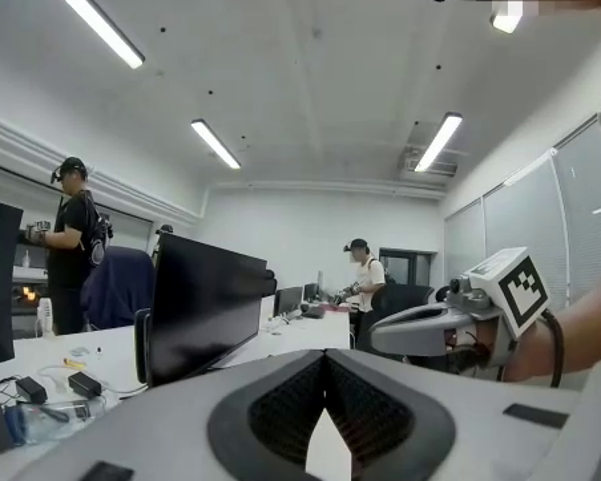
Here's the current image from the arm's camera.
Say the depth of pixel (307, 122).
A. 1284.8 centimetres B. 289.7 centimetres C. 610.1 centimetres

B. 289.7 centimetres

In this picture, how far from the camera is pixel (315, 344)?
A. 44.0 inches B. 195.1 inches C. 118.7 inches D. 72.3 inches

A. 44.0 inches

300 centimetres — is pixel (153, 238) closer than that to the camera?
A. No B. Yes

A. No

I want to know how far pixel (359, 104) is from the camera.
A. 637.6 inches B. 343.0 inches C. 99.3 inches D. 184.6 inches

C. 99.3 inches

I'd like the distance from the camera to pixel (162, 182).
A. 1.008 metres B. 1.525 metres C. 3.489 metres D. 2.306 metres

C. 3.489 metres

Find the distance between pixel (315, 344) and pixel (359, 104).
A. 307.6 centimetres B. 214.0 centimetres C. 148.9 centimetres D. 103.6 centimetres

A. 307.6 centimetres

